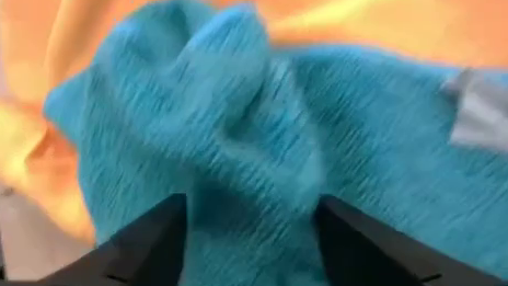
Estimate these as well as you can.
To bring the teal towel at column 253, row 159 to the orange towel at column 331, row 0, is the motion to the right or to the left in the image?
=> Right
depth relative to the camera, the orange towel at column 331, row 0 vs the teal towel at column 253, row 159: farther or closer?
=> Farther
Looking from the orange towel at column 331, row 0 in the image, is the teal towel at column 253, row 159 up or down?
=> Down
